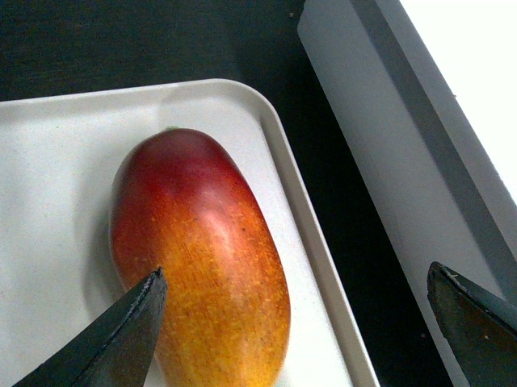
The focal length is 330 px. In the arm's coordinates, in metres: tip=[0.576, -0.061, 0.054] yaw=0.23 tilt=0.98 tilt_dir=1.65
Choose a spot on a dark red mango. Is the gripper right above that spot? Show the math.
Dark red mango: at (203, 258)
Where the gripper would land: (280, 285)
Gap right in the image ≈ -0.028 m
Gap up in the image ≈ 0.007 m
Image right, in the arm's axes = (cos(yaw), sin(yaw)) = (cos(0.23), sin(0.23)) = (0.974, 0.228)
Image up, in the arm's axes = (-sin(yaw), cos(yaw)) = (-0.228, 0.974)
Move = gap right * image right + gap up * image up = -0.028 * (0.974, 0.228) + 0.007 * (-0.228, 0.974) = (-0.029, 0.000) m
Target = tip + move = (0.576, -0.061) + (-0.029, 0.000) = (0.547, -0.061) m
Distance to move = sqrt((-0.029)^2 + 0.000^2) = 0.029 m
Lined up (within 0.02 m)? 0.029 >= 0.02, so no
